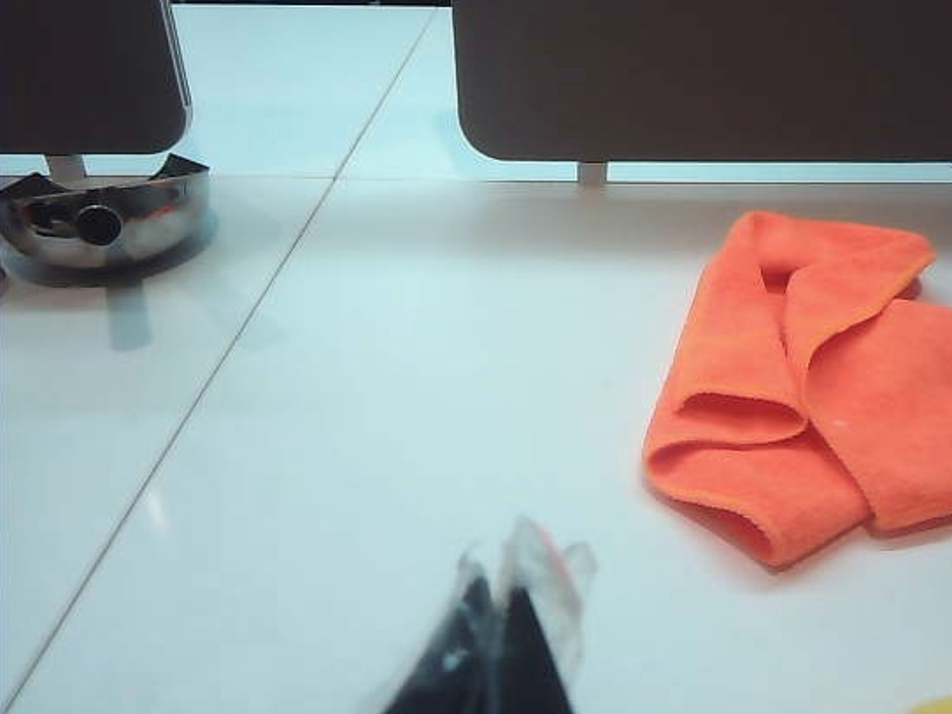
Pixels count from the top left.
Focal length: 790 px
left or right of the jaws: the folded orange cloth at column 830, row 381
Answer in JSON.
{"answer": "right"}
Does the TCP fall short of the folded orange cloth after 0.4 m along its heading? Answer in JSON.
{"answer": false}
